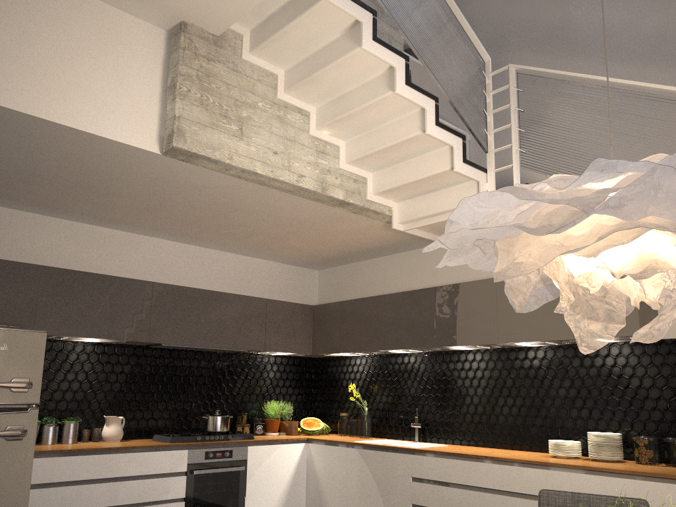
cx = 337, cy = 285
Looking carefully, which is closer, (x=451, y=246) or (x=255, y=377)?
(x=451, y=246)

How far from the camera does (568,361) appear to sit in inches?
176

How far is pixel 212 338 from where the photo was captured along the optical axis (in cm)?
538

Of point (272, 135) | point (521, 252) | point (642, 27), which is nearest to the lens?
point (521, 252)

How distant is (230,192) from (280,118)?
0.64 m

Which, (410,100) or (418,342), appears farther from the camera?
(418,342)

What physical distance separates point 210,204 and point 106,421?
6.65ft

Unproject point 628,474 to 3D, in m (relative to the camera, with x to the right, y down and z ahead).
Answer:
(1.74, 1.14, 3.50)

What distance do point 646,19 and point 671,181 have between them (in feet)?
12.6

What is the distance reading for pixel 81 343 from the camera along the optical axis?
4.92 meters

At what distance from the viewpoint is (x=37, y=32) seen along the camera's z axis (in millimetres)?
3153

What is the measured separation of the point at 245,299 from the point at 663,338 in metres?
3.56

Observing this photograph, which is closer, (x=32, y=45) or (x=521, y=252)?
(x=521, y=252)

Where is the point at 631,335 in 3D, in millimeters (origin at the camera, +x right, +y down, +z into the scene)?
(1917, 322, 3819)

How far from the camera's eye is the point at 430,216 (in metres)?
4.50

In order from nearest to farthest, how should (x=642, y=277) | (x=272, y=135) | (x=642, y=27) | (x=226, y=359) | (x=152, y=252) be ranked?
(x=642, y=277) → (x=272, y=135) → (x=642, y=27) → (x=152, y=252) → (x=226, y=359)

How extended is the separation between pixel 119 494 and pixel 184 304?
1655 millimetres

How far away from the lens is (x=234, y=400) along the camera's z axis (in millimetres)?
5850

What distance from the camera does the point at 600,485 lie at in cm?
359

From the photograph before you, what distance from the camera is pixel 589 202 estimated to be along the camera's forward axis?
1361 millimetres

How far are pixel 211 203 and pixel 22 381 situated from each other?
1.80 m

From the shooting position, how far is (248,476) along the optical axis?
5.17m

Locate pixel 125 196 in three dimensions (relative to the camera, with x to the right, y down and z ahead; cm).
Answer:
(-158, -66, 434)
